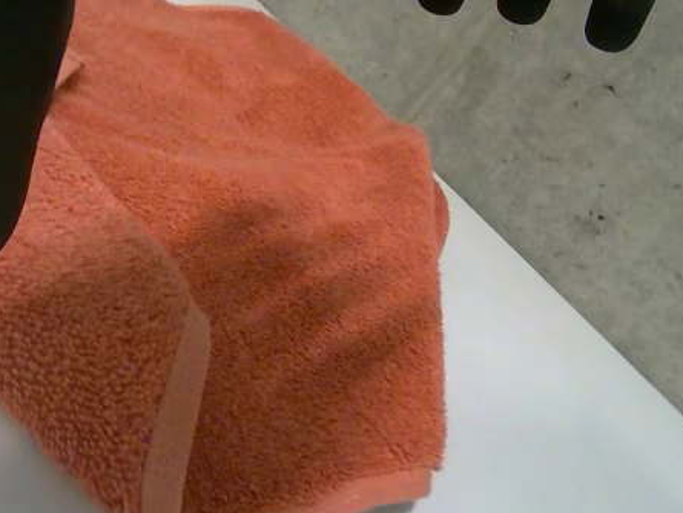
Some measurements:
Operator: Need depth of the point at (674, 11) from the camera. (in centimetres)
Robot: Looks like 50.5 centimetres.
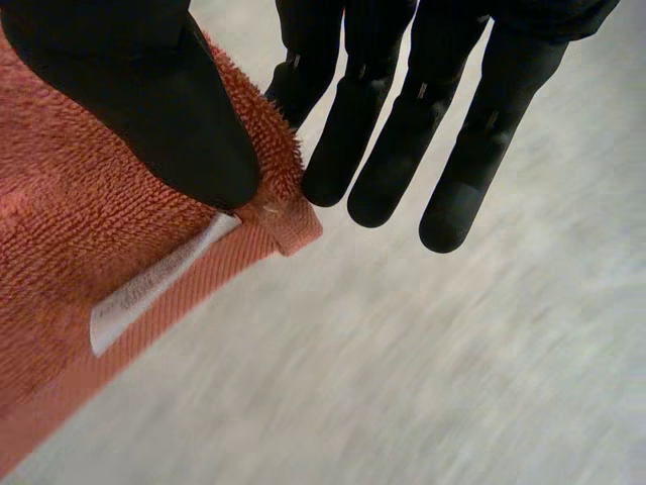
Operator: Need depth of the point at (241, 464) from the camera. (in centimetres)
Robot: Looks like 39.2 centimetres.
